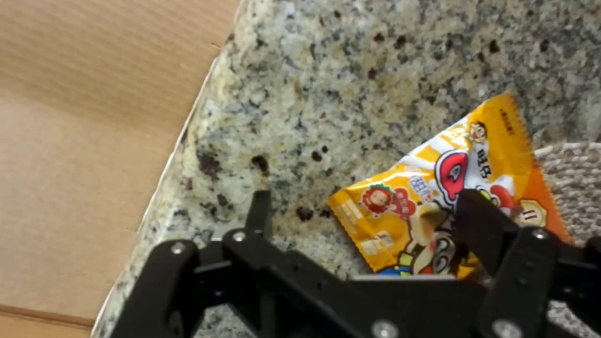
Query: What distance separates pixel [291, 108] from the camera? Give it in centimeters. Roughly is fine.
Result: That's 16 centimeters.
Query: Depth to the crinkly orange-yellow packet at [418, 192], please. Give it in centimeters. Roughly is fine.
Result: Its depth is about 17 centimeters.
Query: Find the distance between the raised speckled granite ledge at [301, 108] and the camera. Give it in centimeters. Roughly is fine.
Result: About 17 centimeters from the camera.
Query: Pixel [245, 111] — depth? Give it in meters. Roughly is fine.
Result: The camera is 0.16 meters from pixel [245, 111].
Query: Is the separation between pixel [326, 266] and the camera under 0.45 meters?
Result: Yes.
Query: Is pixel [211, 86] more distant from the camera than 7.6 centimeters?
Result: Yes.
